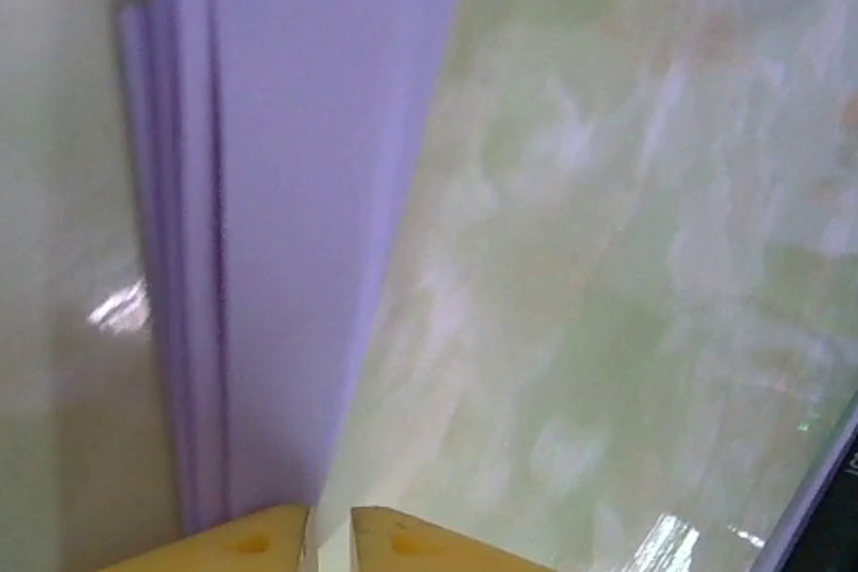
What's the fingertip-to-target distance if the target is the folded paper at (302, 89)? Approximately 5.1 cm
